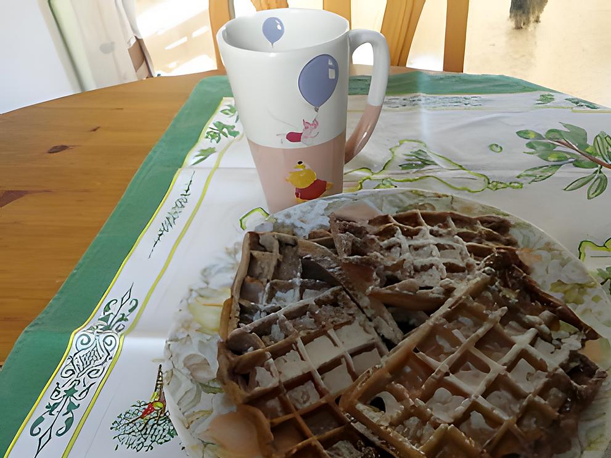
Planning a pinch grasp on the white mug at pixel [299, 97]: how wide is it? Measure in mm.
About 99 millimetres across.
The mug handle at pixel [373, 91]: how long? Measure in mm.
My estimate is 92 millimetres.
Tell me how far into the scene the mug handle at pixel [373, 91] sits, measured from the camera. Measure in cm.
Somewhere near 49.8 centimetres.
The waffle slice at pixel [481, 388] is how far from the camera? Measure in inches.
About 14.2 inches from the camera.
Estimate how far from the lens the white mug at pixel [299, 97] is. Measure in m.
Maybe 0.432 metres.
